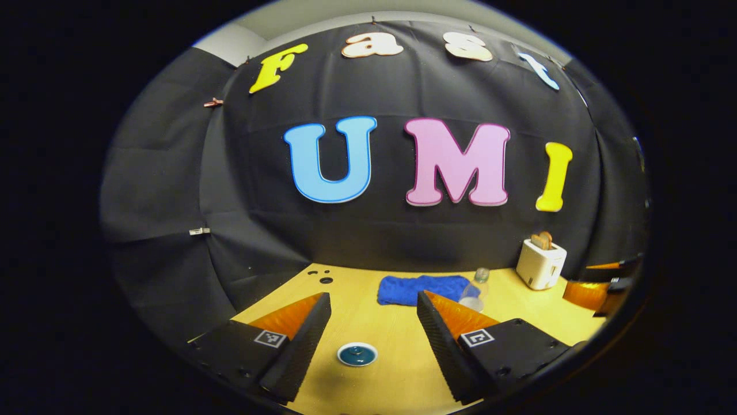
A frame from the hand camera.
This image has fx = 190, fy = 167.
what is distance of point <453, 127> to the camera
Give it in centimetres. No need to be exact.
47cm.
what is distance of point <363, 323> to the camera
Give it in centimetres. No need to be exact.
42cm.
what is distance of point <298, 204> to the camera
Give it in centimetres. No need to be exact.
67cm.
what is distance of point <316, 237> to the camera
Give it in centimetres. No need to be exact.
71cm.
what is distance of point <491, 208> to the camera
Give it in centimetres. No need to be exact.
53cm.
what is distance of point <432, 335> to the camera
Give it in centimetres. No need to be exact.
9cm.
